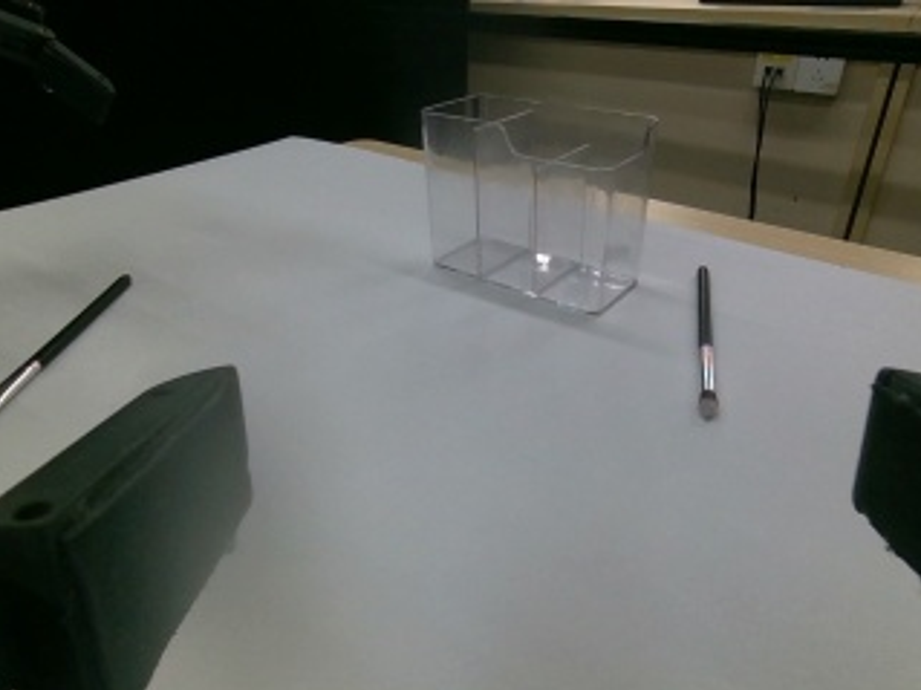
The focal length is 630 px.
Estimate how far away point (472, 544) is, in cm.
22.4
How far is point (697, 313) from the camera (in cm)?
36.1
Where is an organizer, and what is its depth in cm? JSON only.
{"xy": [538, 166], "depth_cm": 33.4}
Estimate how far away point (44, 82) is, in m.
0.337
